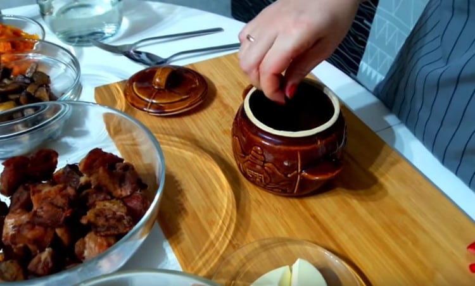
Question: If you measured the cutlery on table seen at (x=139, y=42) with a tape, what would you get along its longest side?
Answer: It measures roughly 18.5 cm.

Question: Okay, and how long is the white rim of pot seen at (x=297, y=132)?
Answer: I'd say 9.2 cm.

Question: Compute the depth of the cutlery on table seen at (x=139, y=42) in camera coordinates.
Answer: It's roughly 107.0 cm from the lens.

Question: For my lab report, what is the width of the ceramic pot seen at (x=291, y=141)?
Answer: It's about 12.4 cm across.

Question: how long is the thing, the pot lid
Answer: Roughly 10.5 cm at its longest.

